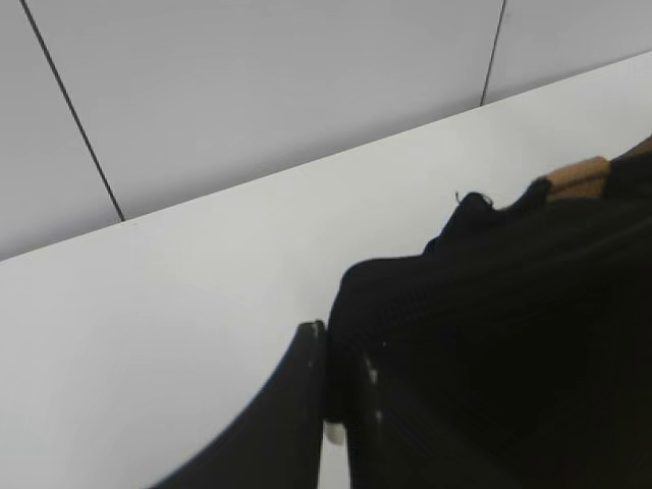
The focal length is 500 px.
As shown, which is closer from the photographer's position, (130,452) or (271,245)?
(130,452)

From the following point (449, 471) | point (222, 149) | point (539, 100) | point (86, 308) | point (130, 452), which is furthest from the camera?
point (539, 100)

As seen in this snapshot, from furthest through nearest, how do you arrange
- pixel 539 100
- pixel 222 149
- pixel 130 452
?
pixel 539 100 > pixel 222 149 > pixel 130 452

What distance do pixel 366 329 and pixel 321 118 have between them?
36.2 cm

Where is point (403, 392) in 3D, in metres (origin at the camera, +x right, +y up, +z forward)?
(0.013, -0.028, 0.086)

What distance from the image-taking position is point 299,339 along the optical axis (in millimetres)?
109

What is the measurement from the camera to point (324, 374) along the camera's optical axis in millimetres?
104

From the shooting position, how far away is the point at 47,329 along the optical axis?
0.323 meters

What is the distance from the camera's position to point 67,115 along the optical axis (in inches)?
13.51

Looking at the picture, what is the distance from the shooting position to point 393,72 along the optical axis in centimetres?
45.3

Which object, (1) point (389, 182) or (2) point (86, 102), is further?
(1) point (389, 182)

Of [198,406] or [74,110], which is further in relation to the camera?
[74,110]

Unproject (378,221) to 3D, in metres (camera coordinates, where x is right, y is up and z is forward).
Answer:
(0.040, 0.005, 0.385)

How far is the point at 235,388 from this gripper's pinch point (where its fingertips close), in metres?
0.191

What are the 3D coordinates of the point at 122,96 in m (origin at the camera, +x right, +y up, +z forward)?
(-0.142, 0.092, 0.354)

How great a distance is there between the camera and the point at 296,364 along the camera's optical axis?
0.317 feet

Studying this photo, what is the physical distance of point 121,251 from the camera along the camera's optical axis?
14.49 inches

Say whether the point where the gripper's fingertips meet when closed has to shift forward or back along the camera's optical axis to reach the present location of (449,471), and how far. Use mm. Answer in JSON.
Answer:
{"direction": "back", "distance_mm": 57}

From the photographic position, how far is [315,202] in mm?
402

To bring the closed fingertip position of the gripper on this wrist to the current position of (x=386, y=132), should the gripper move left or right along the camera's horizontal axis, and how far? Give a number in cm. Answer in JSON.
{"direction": "right", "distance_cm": 5.7}

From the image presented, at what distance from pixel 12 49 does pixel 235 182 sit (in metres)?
0.189

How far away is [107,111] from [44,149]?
0.049 meters

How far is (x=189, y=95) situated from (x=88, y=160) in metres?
0.088

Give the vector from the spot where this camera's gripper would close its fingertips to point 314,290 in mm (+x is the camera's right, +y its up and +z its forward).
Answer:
(-10, -11, 220)

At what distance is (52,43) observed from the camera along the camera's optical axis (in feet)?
1.027

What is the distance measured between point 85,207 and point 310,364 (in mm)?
347

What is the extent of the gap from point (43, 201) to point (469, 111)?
380mm
